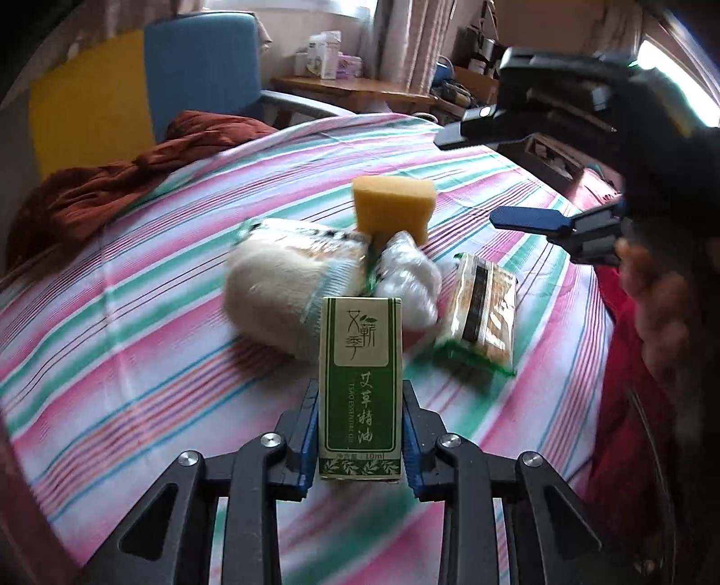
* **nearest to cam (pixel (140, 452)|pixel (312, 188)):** pixel (140, 452)
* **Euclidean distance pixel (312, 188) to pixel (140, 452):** 27.8 centimetres
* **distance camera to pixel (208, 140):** 26.4 centimetres
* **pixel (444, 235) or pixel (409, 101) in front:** pixel (444, 235)
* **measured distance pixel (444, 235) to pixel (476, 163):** 30.1 centimetres
